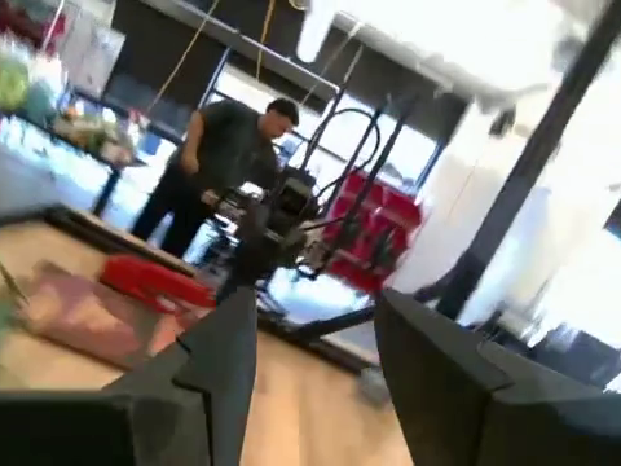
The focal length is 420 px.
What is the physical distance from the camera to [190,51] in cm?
430.2

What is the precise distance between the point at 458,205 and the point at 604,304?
5.237 ft

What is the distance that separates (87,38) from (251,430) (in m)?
4.76

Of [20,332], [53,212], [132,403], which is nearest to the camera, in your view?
[132,403]

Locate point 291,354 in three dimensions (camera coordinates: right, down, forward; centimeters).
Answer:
(-3.5, 21.6, 74.5)

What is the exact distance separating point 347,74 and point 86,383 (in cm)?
470.4

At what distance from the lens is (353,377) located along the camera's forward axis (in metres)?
0.80

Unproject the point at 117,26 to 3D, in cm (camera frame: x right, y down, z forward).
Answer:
(-197.6, -210.8, 413.4)

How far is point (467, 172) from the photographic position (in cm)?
443.0

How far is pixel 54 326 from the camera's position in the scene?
0.44 metres

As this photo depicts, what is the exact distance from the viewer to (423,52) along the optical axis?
14.919 ft

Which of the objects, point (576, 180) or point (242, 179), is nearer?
point (242, 179)

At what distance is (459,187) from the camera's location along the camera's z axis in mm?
4429

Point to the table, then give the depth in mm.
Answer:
(298, 401), 588 mm

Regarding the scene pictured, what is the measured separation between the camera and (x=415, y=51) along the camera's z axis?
458.4cm

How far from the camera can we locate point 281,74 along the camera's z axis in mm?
4560

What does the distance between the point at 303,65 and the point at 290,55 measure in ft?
0.58

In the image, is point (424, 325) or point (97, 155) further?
point (97, 155)
